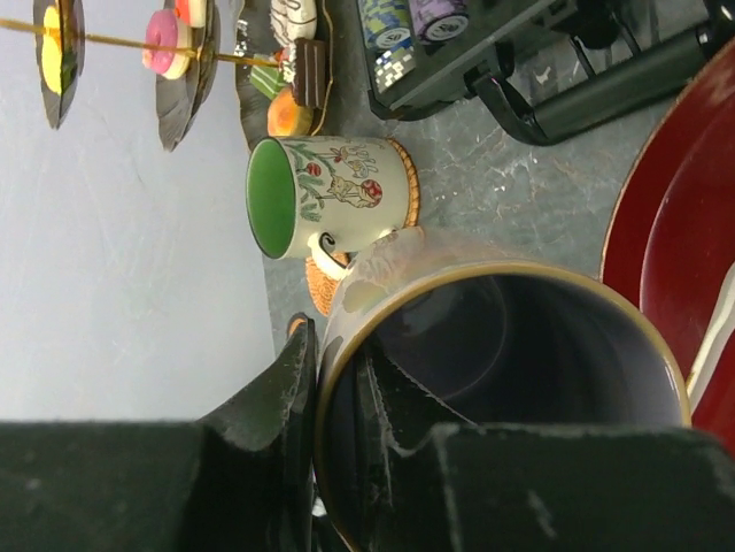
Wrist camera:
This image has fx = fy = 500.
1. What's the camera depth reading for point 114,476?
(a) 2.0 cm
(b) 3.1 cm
b
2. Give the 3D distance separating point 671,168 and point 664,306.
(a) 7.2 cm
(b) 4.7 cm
a
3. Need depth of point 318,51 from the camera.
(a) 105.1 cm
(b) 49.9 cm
b
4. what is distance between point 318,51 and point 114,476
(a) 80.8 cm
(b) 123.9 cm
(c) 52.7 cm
c
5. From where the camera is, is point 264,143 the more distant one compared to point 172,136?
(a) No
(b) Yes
a
